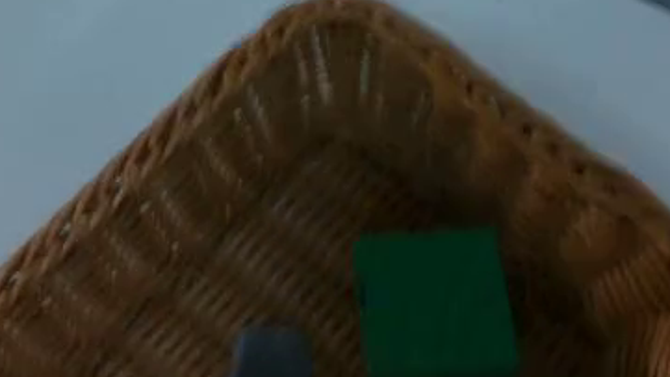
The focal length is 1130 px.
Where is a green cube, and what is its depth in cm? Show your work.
Position in the image: (437, 314)
Edges: (362, 323), (510, 305)
Span in pixels = √((510 - 362)² + (323 - 305)²) = 149 px
True span ≈ 4.7 cm
Distance = focal length × true span / span in pixels = 1130 × 4.7 / 149 = 35.6 cm
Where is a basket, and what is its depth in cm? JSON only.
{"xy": [346, 123], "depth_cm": 44.2}
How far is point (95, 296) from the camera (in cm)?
41.3
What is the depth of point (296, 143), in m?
0.444
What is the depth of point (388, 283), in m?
0.372
